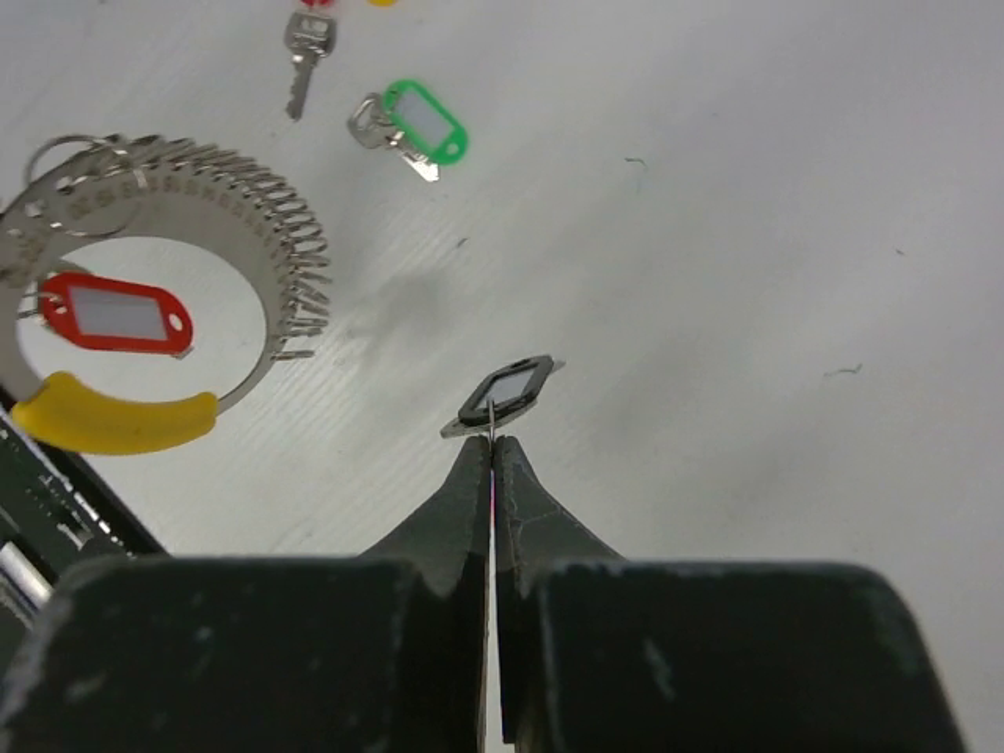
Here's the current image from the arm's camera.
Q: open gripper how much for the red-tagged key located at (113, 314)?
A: 1.9 centimetres
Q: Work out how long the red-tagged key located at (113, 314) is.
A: 4.5 centimetres
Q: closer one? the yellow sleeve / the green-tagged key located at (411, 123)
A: The yellow sleeve
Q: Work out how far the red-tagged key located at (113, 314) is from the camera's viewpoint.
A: 16.2 centimetres
